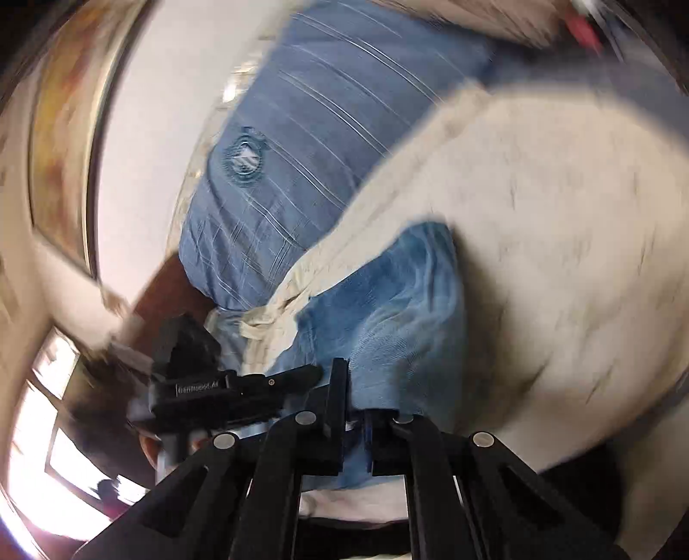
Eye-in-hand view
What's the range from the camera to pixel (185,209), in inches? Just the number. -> 34.9
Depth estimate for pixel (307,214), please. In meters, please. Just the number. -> 0.610
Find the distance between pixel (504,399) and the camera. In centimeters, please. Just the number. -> 13.0
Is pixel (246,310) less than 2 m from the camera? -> yes
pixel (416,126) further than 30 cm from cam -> yes
